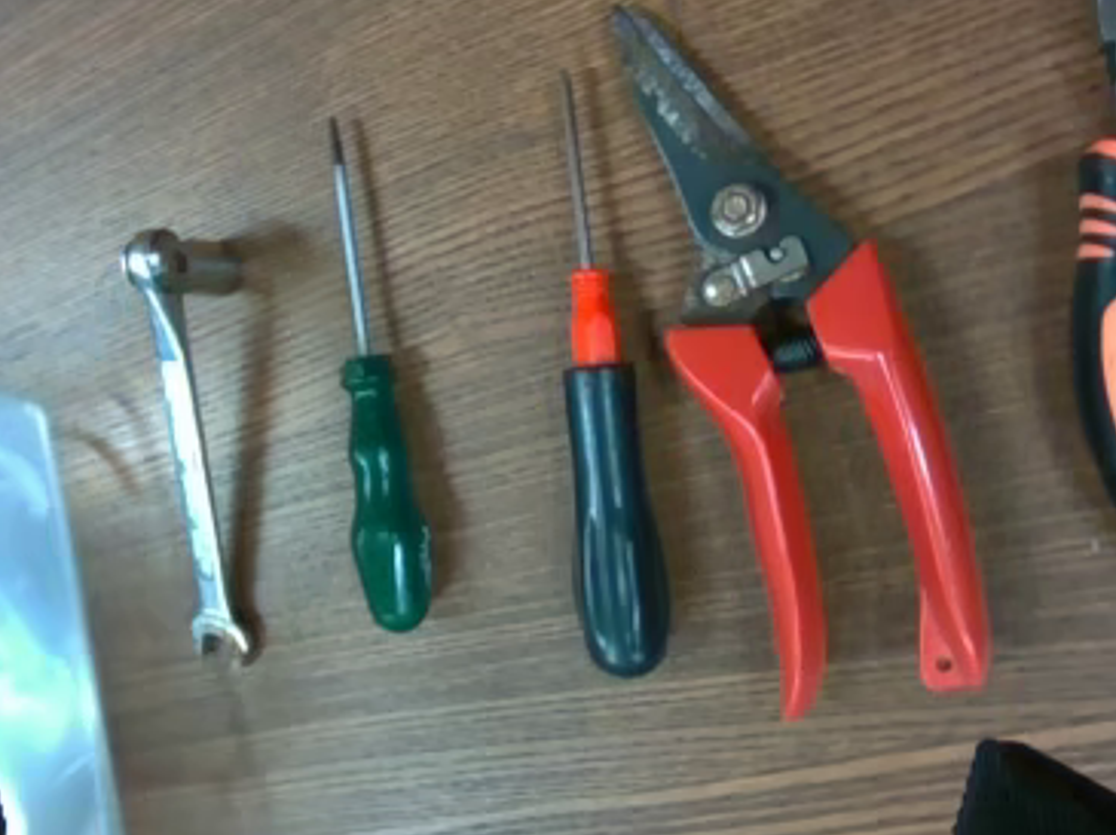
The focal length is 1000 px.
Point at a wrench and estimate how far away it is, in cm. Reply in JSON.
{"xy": [169, 267], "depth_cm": 26.1}
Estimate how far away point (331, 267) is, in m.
0.28
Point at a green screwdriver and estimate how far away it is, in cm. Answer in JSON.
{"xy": [386, 527], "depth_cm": 25.6}
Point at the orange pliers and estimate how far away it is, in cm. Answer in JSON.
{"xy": [787, 310], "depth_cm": 22.8}
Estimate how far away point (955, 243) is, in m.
0.22
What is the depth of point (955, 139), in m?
0.22
